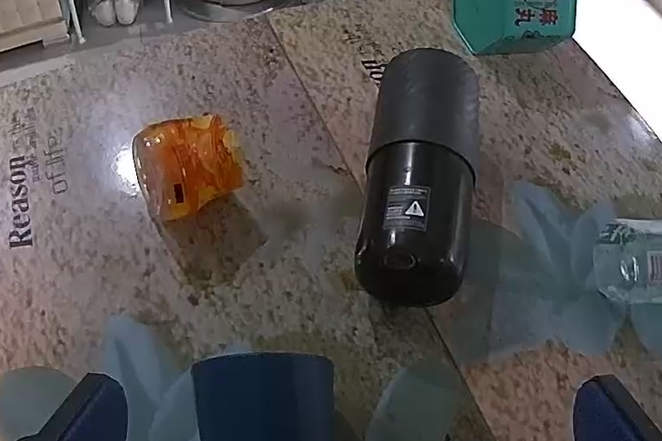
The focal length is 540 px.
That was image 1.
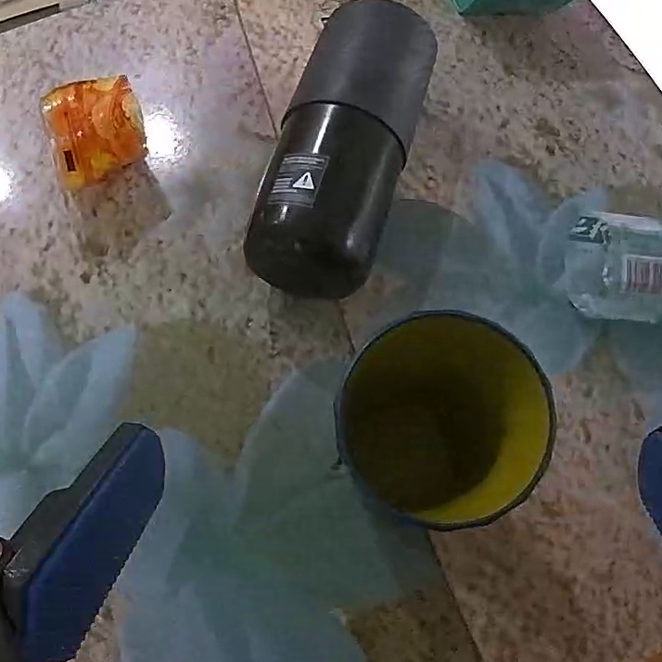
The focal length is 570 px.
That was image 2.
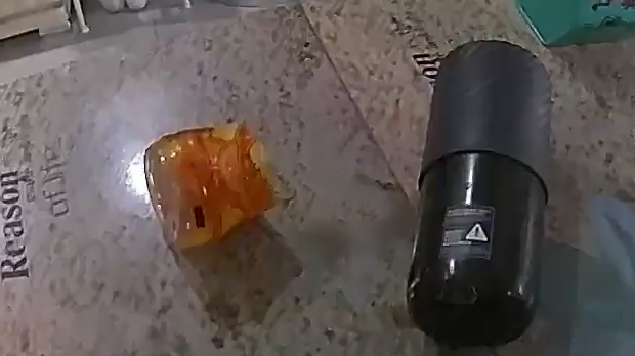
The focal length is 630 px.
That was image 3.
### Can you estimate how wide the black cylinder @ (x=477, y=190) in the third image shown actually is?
around 0.072 m

